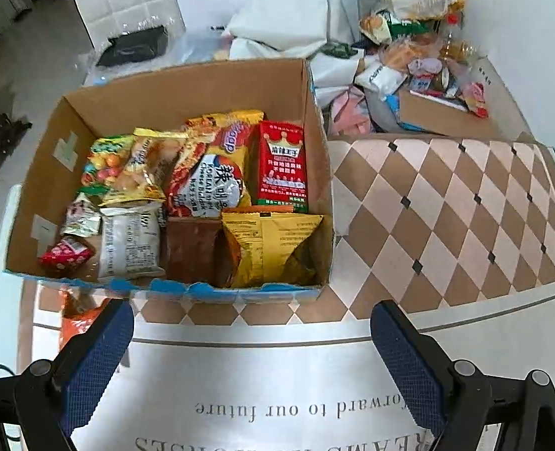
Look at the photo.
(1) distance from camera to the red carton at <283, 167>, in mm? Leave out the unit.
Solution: 359
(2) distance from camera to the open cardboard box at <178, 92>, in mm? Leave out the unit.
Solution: 349
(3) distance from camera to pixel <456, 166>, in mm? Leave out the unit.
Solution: 385
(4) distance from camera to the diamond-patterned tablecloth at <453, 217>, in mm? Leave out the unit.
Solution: 359
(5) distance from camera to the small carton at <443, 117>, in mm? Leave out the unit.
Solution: 741
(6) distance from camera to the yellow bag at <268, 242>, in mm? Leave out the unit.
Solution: 248
